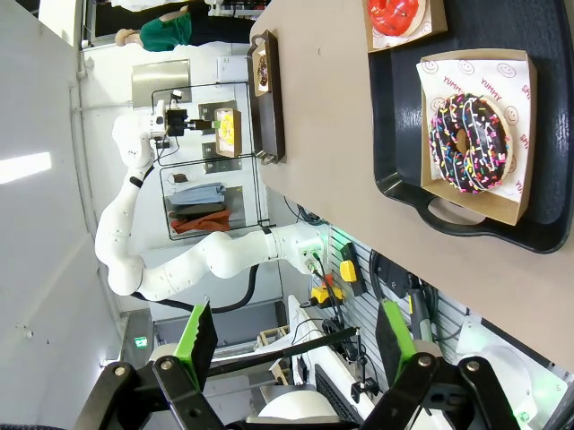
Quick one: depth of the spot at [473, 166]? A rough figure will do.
25 cm
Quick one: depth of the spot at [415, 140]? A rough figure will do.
38 cm
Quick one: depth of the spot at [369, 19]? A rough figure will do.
36 cm
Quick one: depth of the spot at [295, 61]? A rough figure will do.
71 cm
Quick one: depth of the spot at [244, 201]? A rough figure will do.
452 cm
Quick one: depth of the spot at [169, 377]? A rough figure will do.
9 cm
